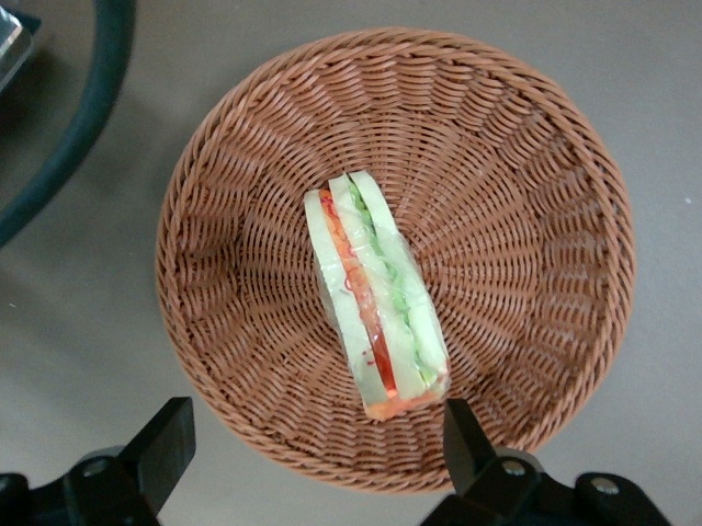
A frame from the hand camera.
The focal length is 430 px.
Prompt: Which half of a mirrored copy of this photo contains the part of the basket at (514, 144), right or left?
Response: Left

Prompt: Panning which way, left or right, would carry the basket at (514, 144) out of view before it ever reaches the centre?
Response: Left

